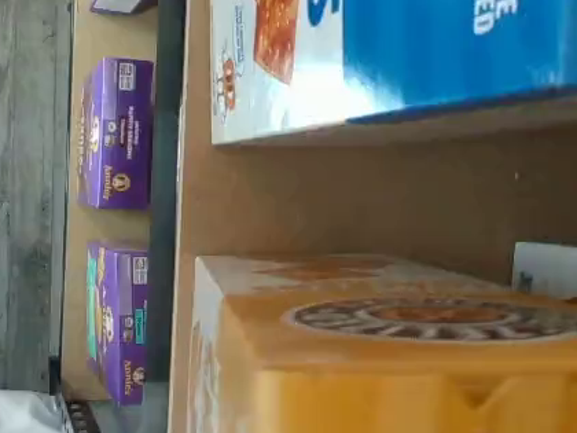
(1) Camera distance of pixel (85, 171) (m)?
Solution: Depth: 0.845 metres.
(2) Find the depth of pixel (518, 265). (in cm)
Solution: The depth is 35.8 centimetres.
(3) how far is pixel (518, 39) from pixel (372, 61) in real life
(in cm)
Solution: Roughly 5.2 centimetres.
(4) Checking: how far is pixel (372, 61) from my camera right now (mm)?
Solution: The camera is 178 millimetres from pixel (372, 61).
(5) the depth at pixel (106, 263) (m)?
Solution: Its depth is about 0.808 metres.
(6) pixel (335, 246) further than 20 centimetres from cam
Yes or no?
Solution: yes
